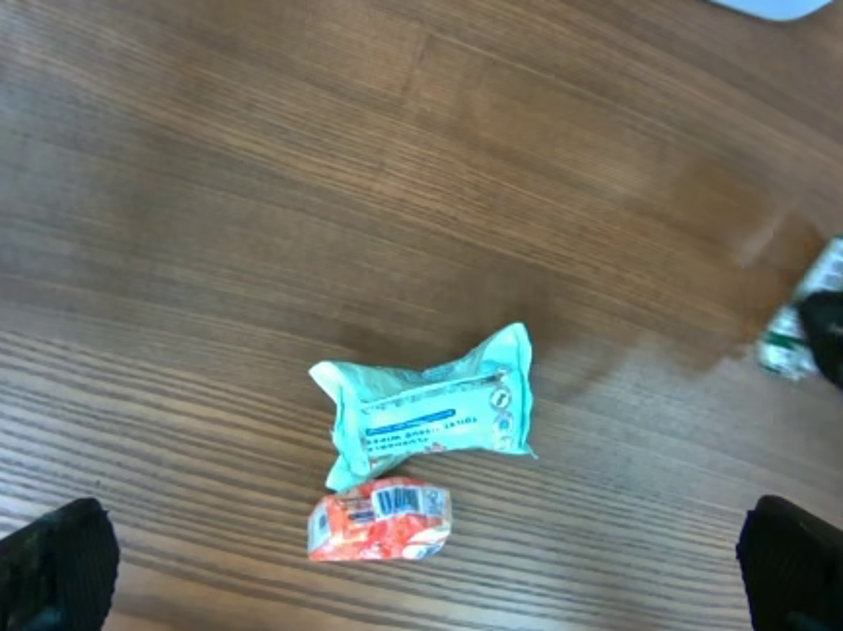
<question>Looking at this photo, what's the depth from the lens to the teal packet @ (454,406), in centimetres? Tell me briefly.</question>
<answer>It's roughly 34 centimetres from the lens.</answer>
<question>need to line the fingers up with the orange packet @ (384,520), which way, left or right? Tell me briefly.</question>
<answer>Left, judging by the image.</answer>
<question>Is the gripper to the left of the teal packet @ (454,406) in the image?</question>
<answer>yes</answer>
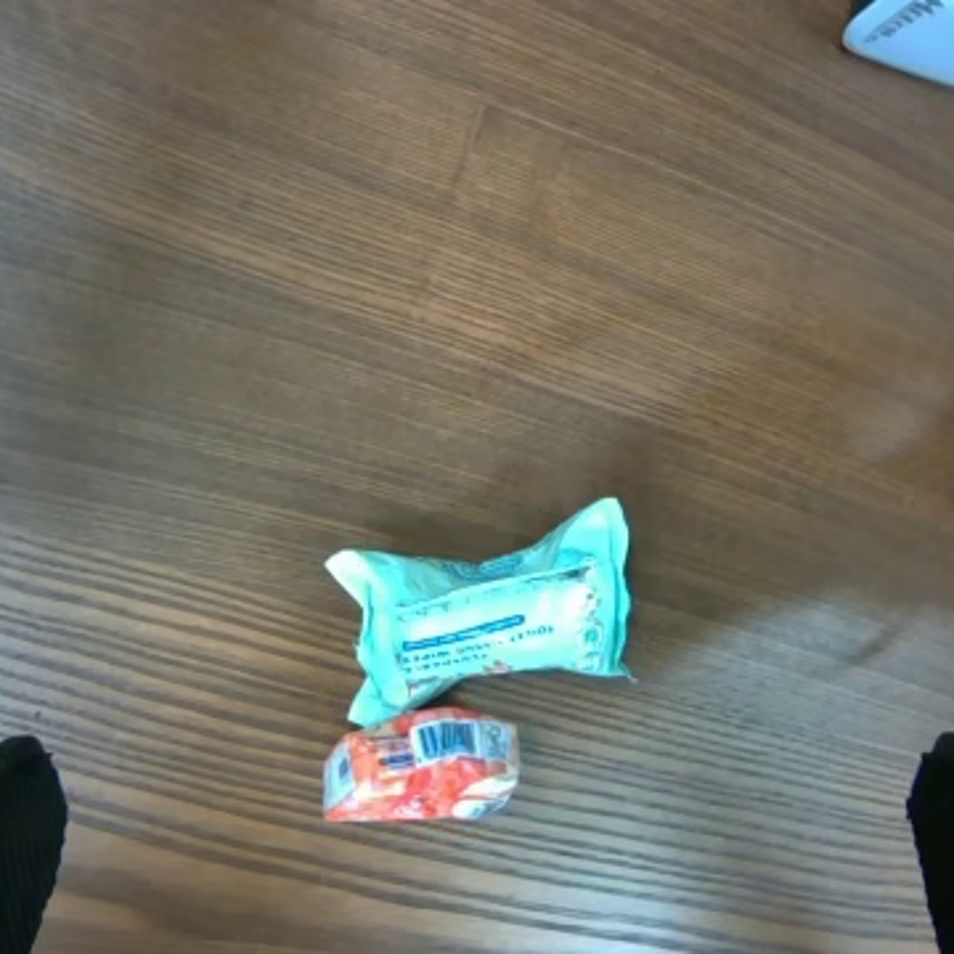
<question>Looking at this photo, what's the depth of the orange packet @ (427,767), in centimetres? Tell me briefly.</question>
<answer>It's roughly 33 centimetres from the lens.</answer>
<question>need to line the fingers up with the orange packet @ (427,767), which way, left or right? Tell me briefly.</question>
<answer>Left, judging by the image.</answer>
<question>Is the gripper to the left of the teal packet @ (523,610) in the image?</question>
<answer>yes</answer>
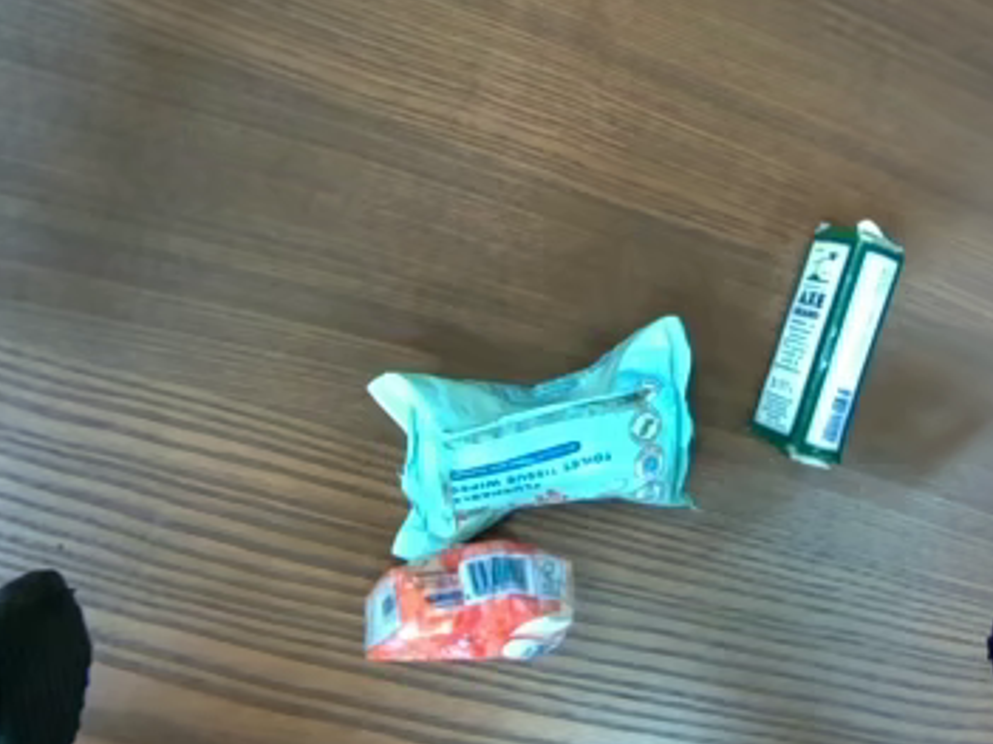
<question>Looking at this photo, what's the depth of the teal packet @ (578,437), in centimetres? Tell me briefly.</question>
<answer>It's roughly 34 centimetres from the lens.</answer>
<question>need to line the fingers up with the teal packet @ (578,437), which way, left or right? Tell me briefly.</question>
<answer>Right, judging by the image.</answer>
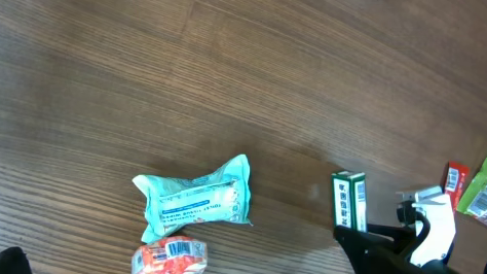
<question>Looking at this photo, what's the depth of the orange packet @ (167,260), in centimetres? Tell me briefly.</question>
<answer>It's roughly 33 centimetres from the lens.</answer>
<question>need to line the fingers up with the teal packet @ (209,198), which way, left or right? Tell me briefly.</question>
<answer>Right, judging by the image.</answer>
